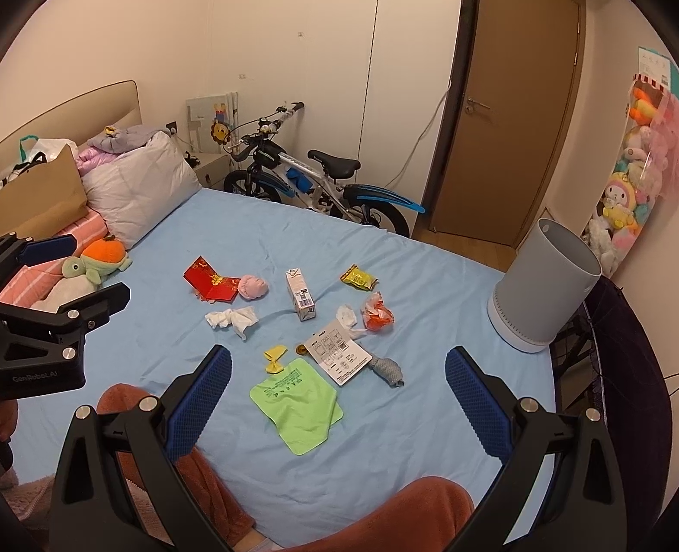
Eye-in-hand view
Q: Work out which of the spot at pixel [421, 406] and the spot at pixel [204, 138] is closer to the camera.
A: spot at pixel [421, 406]
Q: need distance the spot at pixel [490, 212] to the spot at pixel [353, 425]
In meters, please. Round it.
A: 1.8
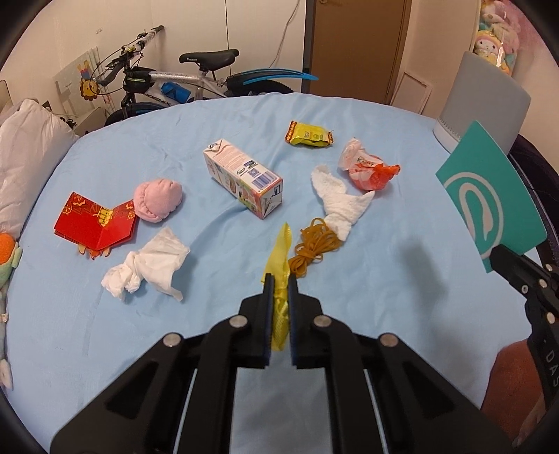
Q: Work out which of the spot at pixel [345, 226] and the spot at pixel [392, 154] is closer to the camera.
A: spot at pixel [345, 226]
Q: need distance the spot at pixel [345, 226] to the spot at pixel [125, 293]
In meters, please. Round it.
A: 0.3
